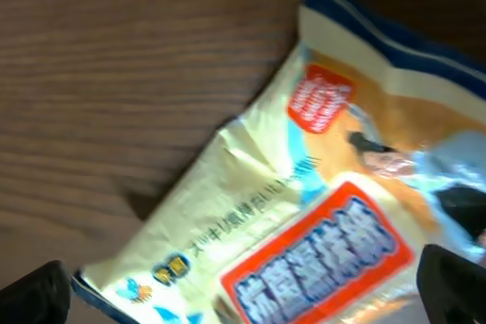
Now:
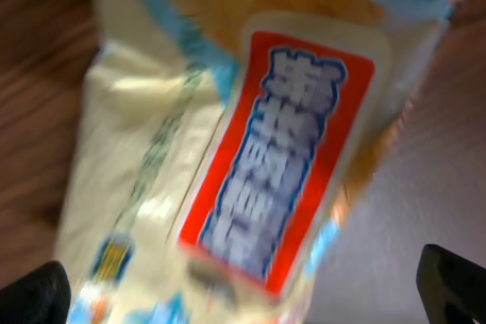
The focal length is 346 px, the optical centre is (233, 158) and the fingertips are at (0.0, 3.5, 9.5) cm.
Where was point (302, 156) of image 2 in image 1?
[335, 280]
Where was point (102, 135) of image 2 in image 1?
[208, 183]
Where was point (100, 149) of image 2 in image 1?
[202, 191]
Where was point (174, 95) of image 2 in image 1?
[269, 180]
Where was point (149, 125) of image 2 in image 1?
[242, 193]
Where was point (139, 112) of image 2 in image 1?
[240, 180]
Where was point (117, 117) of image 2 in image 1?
[224, 176]
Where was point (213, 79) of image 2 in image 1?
[301, 186]
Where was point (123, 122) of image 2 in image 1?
[227, 182]
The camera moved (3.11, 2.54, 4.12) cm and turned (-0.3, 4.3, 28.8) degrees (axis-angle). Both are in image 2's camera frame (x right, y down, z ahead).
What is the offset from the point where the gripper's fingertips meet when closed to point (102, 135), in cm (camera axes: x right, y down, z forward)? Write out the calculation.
Same point in image 1: (208, 183)
Lens distortion: small
Corrected for the turn = (208, 183) rotated by (0.3, -4.3, -28.8) degrees = (198, 197)
Shift in x = 198 - 102 = 96 px
Pixels from centre = 198 - 233 = -35 px
Depth = (focal length * move right - pixels from centre * move ahead) / shift = (346 * 3.11 - (-35) * 4.12) / 96 = (1076.06 - (-144.2)) / 96 = 1220.26 / 96 = 12.7 cm
Right of the camera = (x - centre x) * depth / focal length = (102 - 233) * 12.7 / 346 = -4.8 cm
Down from the camera = (y - centre y) * depth / focal length = (135 - 158) * 12.7 / 346 = -0.8 cm
From the fingertips = (right, down, depth) - fingertips = (-4.8, -0.8, 12.7) - (0.0, 3.5, 9.5) = (-4.8, -4.3, 3.2) cm
Is that point where the fingertips would close? no
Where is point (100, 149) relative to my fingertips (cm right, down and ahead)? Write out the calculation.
Same point in image 1: (202, 191)
Lens distortion: small
Corrected for the turn = (202, 191) rotated by (0.3, -4.3, -28.8) degrees = (196, 207)
Shift in x = 196 - 100 = 96 px
Pixels from centre = 196 - 233 = -37 px
Depth = (focal length * move right - pixels from centre * move ahead) / shift = (346 * 3.11 - (-37) * 4.12) / 96 = (1076.06 - (-152.44)) / 96 = 1228.5 / 96 = 12.8 cm
Right of the camera = (x - centre x) * depth / focal length = (100 - 233) * 12.8 / 346 = -4.9 cm
Down from the camera = (y - centre y) * depth / focal length = (149 - 158) * 12.8 / 346 = -0.3 cm
From the fingertips = (right, down, depth) - fingertips = (-4.9, -0.3, 12.8) - (0.0, 3.5, 9.5) = (-4.9, -3.8, 3.3) cm
Is that point where the fingertips would close? no
